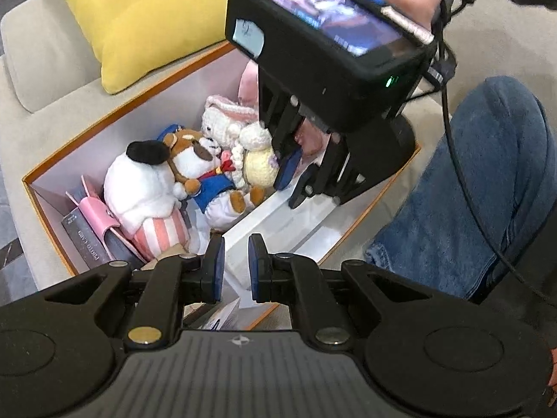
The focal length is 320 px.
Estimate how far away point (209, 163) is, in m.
0.324
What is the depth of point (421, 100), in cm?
48.0
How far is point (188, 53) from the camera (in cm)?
47.1
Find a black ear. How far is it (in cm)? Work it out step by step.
Position in the image: (153, 153)
Endpoints: (126, 152), (170, 152)
Size in pixels = 170 - 126 = 44 px
Physical size: about 4.2 cm
Distance = focal length * physical size / size in pixels = 320 * 4.2 / 44 = 30.5 cm
